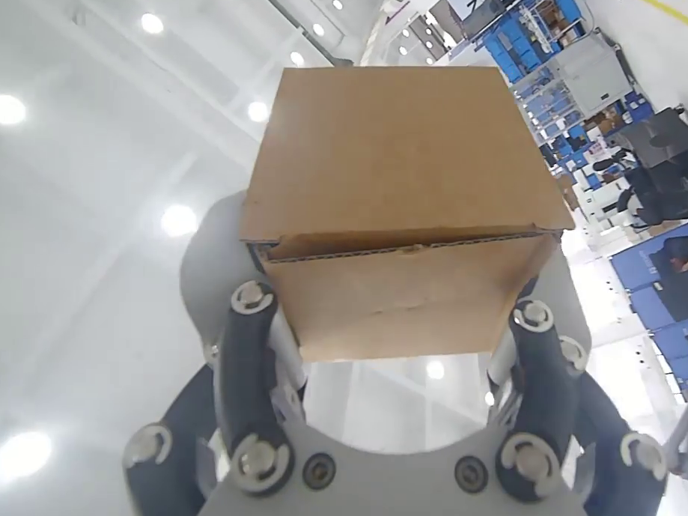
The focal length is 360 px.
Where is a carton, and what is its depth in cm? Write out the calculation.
Pixel: (398, 204)
Edges: (240, 218), (564, 205)
Size in pixels = sqrt((564 - 240)**2 + (218 - 205)**2) = 324 px
Physical size ~ 8.2 cm
Distance from the camera = focal length * physical size / size in pixels = 360 * 8.2 / 324 = 9.1 cm
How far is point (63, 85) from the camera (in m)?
3.978
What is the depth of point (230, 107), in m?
5.693
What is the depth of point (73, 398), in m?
3.652
